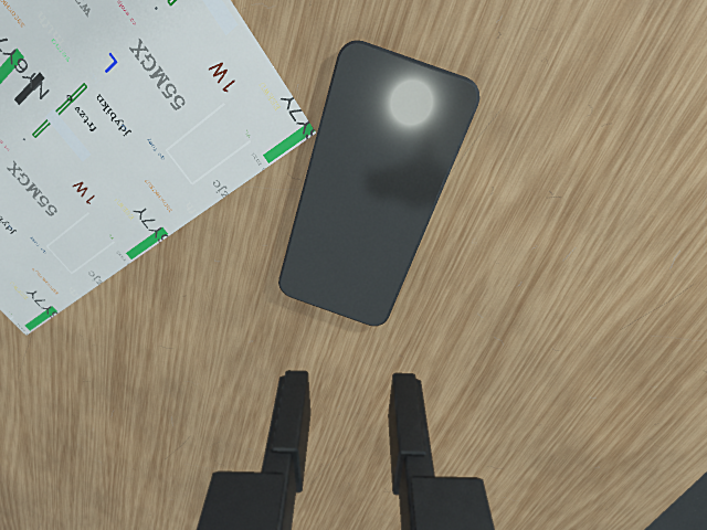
Would the phone located at [373, 179] be more than 0.18 m from the camera in this shot? (yes/no) yes
I need to know: is pixel [639, 131] nearer the camera than pixel [138, 211] is? (yes/no) yes
Pixel [625, 253] — depth? Measure in meters. Number only. 0.241
What's the z-distance of pixel [315, 351] from the camera? Measure in meters. Number only. 0.304
Guess how far pixel [82, 294] is from the lens. Measure in meters. Number only. 0.315
Distance from pixel [82, 294] to the phone located at [373, 179]? Measure in meters. Number only. 0.239
the camera and pixel [616, 404] more than 0.2 m apart? (yes/no) yes
